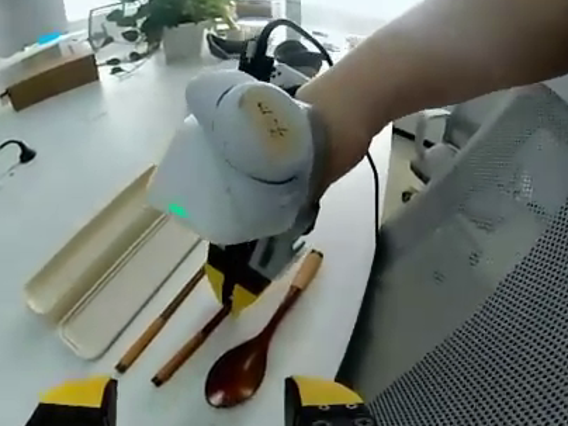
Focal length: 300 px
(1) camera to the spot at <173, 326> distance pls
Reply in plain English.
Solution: The distance between the lens and the spot at <173, 326> is 23.6 cm.
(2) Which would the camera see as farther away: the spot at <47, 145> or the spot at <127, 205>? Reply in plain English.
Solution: In terms of distance to the camera, between the spot at <47, 145> and the spot at <127, 205> the larger belongs to the spot at <47, 145>.
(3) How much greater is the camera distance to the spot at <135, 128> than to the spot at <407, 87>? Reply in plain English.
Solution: The offset in depth of the spot at <135, 128> relative to the spot at <407, 87> is 33.5 cm.
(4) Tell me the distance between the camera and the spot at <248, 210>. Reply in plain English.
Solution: Seen from the camera, the spot at <248, 210> lies at a depth of 11.7 cm.
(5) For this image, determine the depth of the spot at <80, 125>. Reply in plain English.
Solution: The distance between the lens and the spot at <80, 125> is 50.4 cm.
